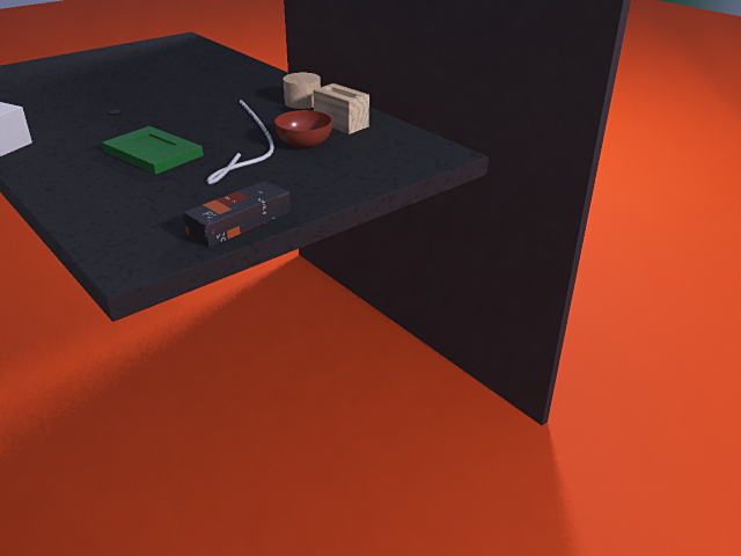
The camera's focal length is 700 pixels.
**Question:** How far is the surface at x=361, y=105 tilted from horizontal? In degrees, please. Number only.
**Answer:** 90

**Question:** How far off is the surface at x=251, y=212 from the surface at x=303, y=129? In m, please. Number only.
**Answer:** 0.289

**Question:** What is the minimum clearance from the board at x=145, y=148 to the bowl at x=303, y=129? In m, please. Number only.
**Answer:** 0.108

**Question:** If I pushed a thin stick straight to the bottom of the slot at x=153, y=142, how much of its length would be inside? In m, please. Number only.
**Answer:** 0.003

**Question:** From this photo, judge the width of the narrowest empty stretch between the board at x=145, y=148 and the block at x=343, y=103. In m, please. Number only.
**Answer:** 0.201

